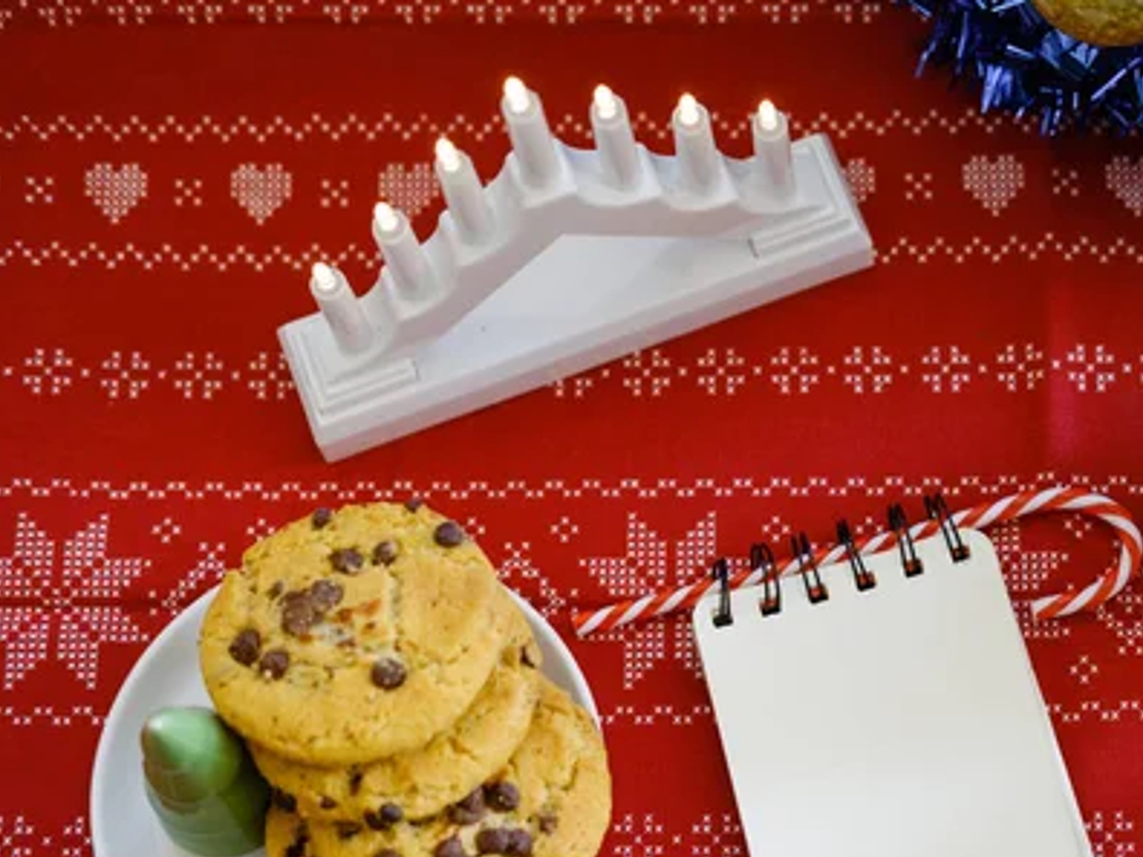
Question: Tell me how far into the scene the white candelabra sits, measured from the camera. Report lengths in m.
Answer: It's roughly 0.789 metres from the lens.

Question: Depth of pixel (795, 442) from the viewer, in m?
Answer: About 0.790 metres from the camera.

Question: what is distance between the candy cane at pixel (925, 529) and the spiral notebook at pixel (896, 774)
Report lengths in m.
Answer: roughly 0.061 metres

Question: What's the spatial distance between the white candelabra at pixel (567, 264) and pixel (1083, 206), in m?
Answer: ~0.131 metres

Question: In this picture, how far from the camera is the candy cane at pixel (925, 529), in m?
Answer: I'd say 0.776 metres.

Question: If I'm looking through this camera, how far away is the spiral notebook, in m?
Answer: Close to 0.762 metres.

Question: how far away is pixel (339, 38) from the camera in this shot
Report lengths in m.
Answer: About 0.808 metres from the camera.

